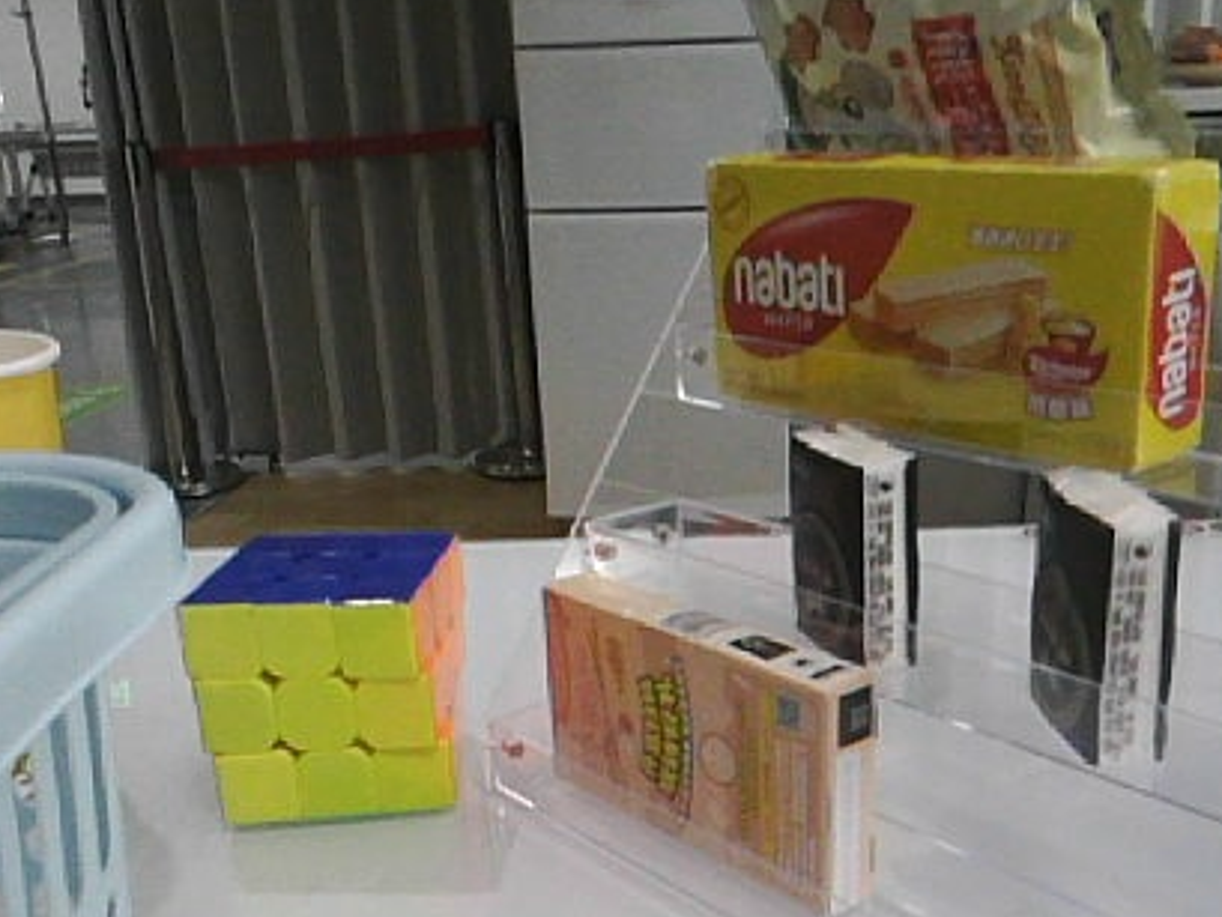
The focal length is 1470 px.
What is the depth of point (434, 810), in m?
0.580
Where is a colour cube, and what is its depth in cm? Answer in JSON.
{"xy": [318, 637], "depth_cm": 54.6}
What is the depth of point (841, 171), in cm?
51.4
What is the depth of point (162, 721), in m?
0.664
